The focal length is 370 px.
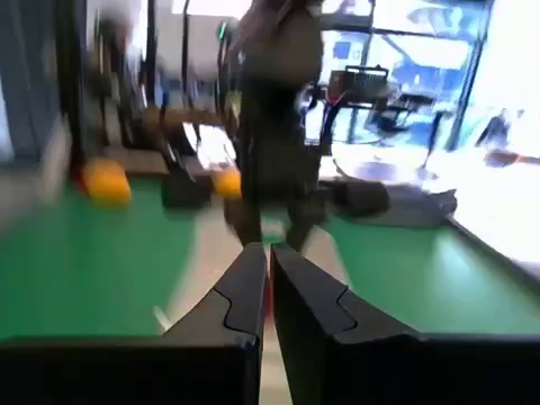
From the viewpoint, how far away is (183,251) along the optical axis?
0.514m

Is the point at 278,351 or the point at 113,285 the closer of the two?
the point at 278,351

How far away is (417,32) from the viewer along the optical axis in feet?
10.434

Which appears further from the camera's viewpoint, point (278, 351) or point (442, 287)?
point (442, 287)

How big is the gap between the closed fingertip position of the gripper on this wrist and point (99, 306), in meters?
0.338

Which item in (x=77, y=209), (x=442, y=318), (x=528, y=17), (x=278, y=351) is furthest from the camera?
(x=528, y=17)

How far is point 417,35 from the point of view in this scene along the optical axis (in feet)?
10.477

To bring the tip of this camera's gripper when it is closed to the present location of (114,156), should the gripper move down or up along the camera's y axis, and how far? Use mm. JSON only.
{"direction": "up", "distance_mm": 124}

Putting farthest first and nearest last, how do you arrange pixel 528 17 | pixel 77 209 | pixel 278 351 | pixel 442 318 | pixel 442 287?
pixel 528 17 > pixel 77 209 > pixel 442 287 > pixel 442 318 > pixel 278 351

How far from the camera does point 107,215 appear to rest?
0.609 meters

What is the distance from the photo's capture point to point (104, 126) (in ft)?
2.611

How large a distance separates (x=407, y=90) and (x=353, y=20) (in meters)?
0.767

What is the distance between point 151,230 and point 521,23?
143.64 inches

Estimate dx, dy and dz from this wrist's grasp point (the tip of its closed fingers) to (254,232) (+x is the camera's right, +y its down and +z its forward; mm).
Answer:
(-15, 6, 195)

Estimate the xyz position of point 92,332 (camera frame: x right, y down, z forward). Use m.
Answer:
(-0.172, 0.126, 0.339)

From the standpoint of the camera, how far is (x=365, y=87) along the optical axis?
3.292 meters

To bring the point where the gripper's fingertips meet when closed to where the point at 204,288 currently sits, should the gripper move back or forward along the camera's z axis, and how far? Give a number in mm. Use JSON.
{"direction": "forward", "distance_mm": 319}

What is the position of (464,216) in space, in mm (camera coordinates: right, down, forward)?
(356, 26, 702)

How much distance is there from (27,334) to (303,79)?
33.7 cm

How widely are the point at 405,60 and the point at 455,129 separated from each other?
2.561ft

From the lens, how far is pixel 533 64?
3125 mm

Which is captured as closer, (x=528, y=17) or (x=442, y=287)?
(x=442, y=287)

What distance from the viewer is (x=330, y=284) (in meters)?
0.079

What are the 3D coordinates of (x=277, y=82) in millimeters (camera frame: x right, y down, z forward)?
(4, -81, 249)

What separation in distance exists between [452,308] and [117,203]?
0.566 meters

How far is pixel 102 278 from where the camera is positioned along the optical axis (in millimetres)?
429

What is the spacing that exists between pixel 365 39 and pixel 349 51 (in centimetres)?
15.6
